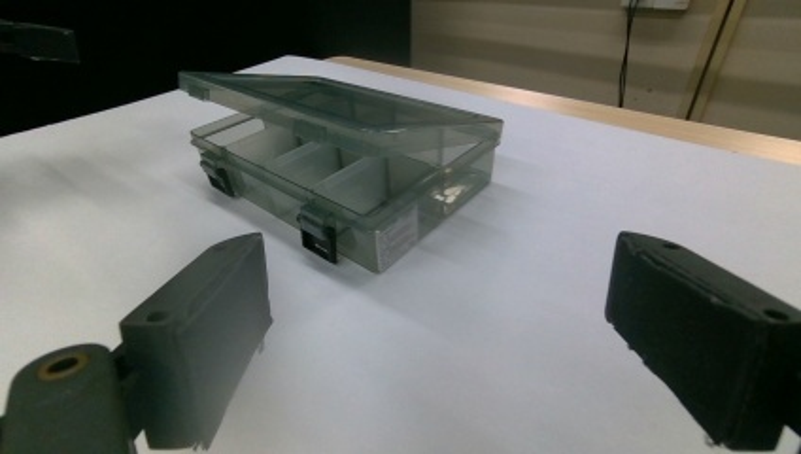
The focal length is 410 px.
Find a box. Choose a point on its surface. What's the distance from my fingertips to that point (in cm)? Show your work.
Where the fingertips would meet: at (432, 250), depth: about 11.2 cm
Box: at (365, 137), depth: about 20.3 cm
Forward = object depth - fingertip depth = 20.3 - 11.2 = 9.1 cm
Right of the fingertips: about -2.6 cm
Down from the fingertips: about -5.0 cm
Total distance = sqrt(forward^2 + right^2 + down^2) = sqrt(9.1^2 + (-2.6)^2 + (-5.0)^2) = 10.7 cm
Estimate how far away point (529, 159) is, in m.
0.327
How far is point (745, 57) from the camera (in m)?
1.134
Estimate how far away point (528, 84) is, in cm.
151.6
